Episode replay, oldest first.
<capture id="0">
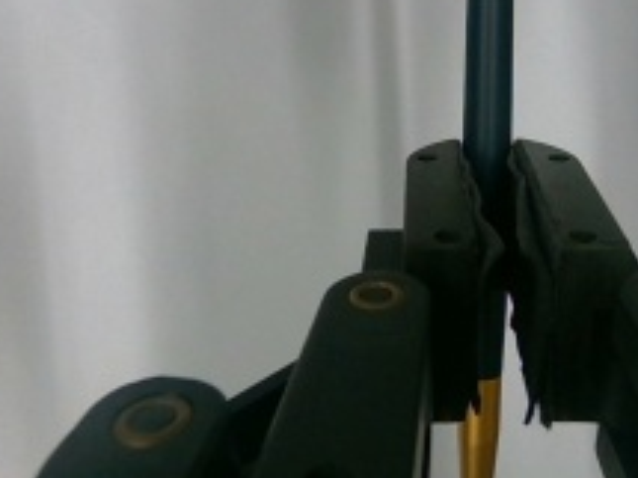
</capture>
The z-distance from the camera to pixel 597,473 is 17 centimetres.
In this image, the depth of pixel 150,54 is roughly 20 centimetres.
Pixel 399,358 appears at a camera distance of 6 centimetres.
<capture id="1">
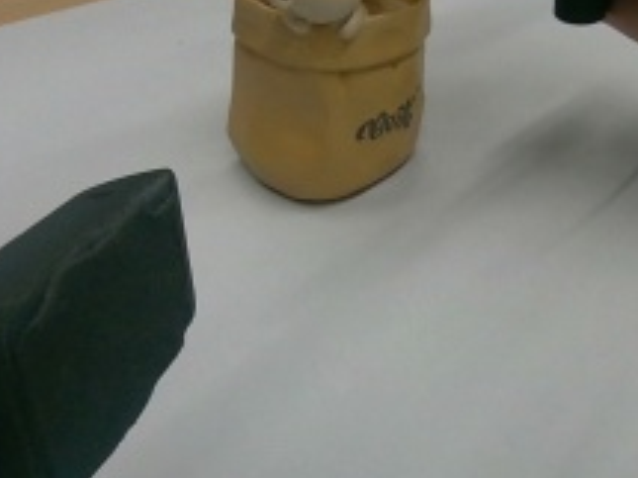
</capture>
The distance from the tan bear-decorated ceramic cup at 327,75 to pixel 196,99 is 12 centimetres.
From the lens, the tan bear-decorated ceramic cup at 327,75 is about 24 centimetres away.
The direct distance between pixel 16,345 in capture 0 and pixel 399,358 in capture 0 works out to 18 centimetres.
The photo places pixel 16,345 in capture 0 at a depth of 22 centimetres.
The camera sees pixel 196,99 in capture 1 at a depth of 34 centimetres.
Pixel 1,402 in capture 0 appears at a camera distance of 22 centimetres.
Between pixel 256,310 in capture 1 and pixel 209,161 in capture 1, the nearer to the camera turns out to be pixel 256,310 in capture 1.
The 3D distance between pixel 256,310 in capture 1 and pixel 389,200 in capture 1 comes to 8 centimetres.
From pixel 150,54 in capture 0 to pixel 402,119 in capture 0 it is 8 centimetres.
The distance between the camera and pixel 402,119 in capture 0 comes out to 18 centimetres.
